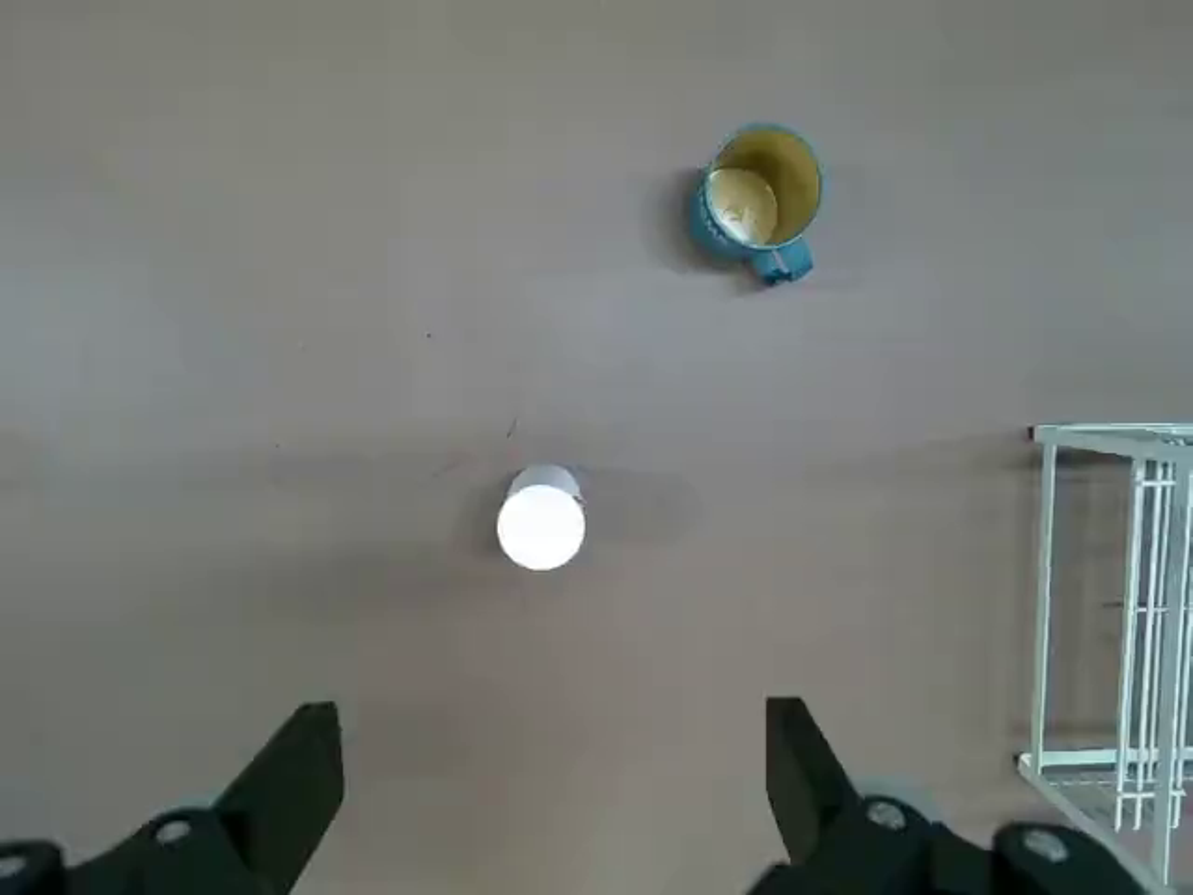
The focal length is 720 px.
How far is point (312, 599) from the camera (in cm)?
59.2
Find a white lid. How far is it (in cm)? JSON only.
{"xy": [541, 521], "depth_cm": 48.2}
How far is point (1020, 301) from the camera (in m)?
0.588
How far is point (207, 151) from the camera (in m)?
0.547
